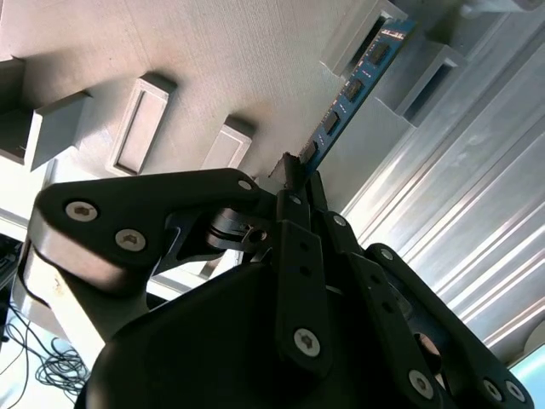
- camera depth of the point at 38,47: 17 centimetres
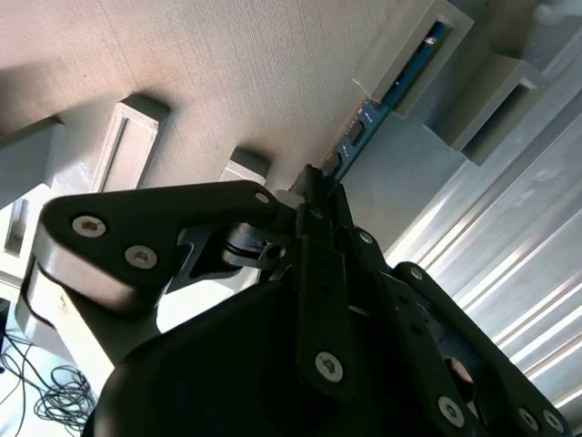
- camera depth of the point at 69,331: 7 centimetres
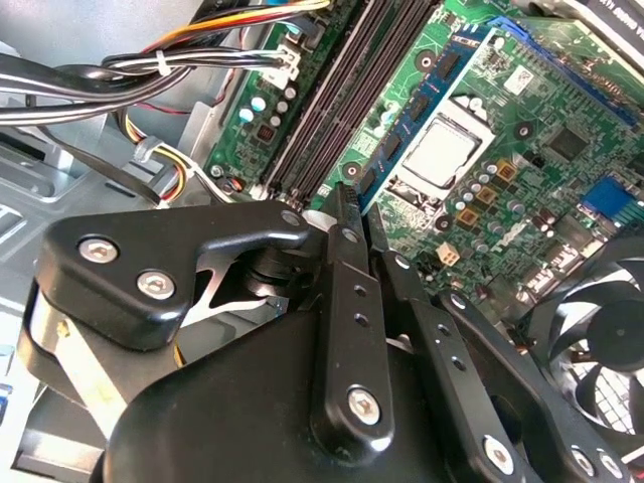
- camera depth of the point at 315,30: 19 centimetres
